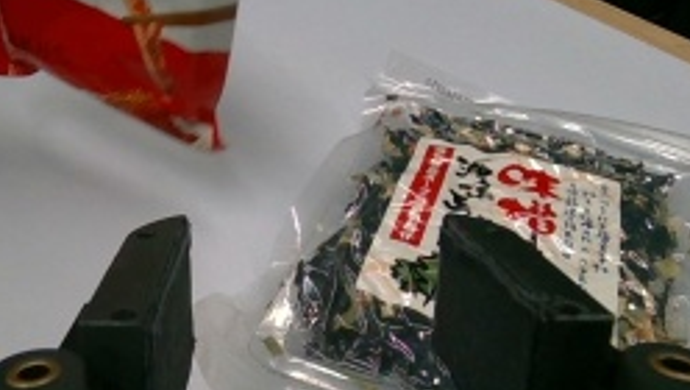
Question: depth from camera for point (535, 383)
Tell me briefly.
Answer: The camera sees point (535, 383) at a depth of 7.3cm.

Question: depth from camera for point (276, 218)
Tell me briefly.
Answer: The camera sees point (276, 218) at a depth of 29.6cm.

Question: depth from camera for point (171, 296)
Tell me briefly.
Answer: The camera sees point (171, 296) at a depth of 7.7cm.

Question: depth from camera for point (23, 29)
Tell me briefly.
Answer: The camera sees point (23, 29) at a depth of 27.1cm.

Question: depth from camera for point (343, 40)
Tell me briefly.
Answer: The camera sees point (343, 40) at a depth of 43.7cm.

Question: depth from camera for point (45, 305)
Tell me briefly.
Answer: The camera sees point (45, 305) at a depth of 24.4cm.

